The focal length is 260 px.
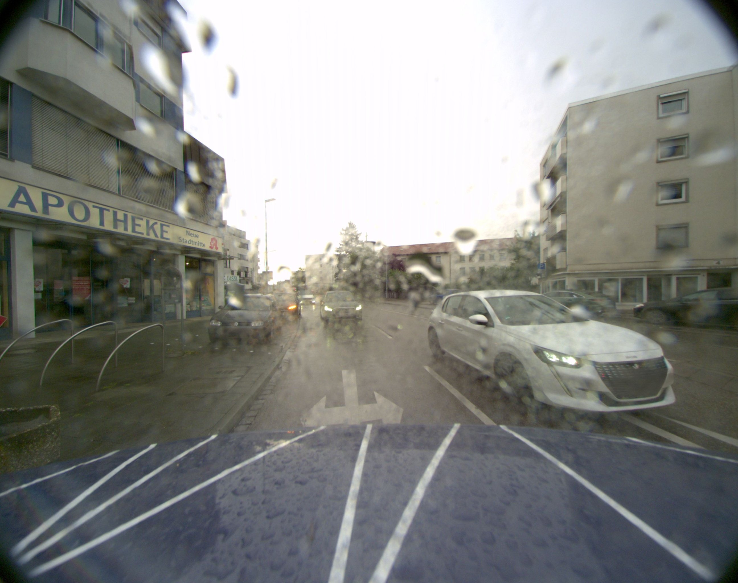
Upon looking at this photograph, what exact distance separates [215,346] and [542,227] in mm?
30316

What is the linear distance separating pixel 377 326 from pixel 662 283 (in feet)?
65.1

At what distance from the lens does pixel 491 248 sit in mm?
51837

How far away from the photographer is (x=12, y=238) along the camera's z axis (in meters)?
7.00

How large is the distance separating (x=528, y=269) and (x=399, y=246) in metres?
33.8

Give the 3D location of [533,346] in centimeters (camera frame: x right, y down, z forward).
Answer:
(203, 65, 323)

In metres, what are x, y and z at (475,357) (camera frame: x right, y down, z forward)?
(1.62, 0.96, 3.99)

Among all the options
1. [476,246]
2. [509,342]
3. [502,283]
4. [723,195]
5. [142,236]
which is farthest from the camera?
[476,246]

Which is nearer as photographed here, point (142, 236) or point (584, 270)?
point (142, 236)

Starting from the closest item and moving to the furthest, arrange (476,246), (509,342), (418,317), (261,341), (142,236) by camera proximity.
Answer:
1. (509,342)
2. (261,341)
3. (142,236)
4. (418,317)
5. (476,246)

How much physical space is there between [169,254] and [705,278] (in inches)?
1167

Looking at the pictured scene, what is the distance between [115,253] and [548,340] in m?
14.6

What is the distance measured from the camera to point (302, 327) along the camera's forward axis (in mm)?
11727

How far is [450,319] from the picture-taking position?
518 cm

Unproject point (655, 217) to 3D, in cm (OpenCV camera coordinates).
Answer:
(1826, -490, 1660)

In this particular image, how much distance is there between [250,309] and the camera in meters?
10.1

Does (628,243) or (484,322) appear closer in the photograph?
(484,322)

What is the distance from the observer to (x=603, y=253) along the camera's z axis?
17671mm

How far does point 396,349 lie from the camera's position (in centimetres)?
713

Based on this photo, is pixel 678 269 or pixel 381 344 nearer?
pixel 381 344

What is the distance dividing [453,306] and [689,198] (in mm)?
21980

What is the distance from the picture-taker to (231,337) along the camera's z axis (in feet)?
23.1

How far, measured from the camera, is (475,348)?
4.02 m
